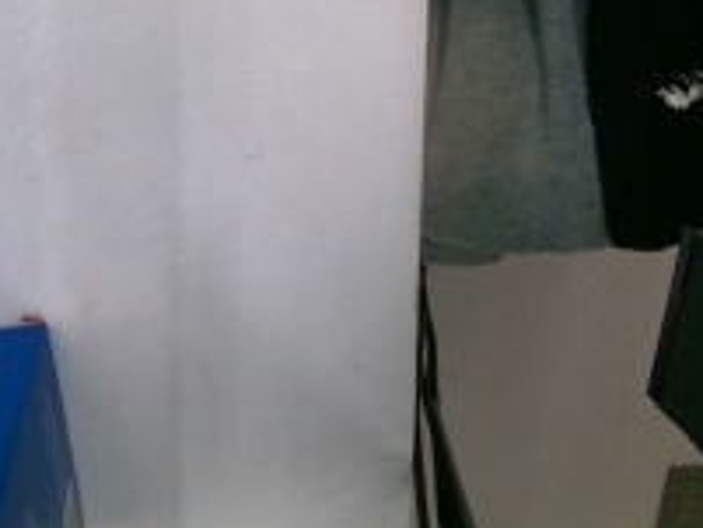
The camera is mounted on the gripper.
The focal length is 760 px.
Input: Camera-to-spot at (683, 43) range?
Output: 0.370 metres
Input: Of the spot at (442, 190) and the spot at (162, 141), which is a longer way from the camera?
Output: The spot at (442, 190)
Input: How far is the spot at (285, 358) from where the picture was taken?
Output: 0.300 metres
Input: Kindly provide the distance between the spot at (292, 120) and the spot at (442, 190).
Output: 0.154 metres
Input: Roughly how far is the spot at (442, 277) from the spot at (285, 358) in the actual scene?
Output: 0.770 metres
Input: What's the spatial distance between the spot at (683, 43) and the spot at (211, 124)?
Output: 0.233 metres
Input: What's the distance from my viewpoint to the spot at (211, 124)?
Output: 0.259 metres
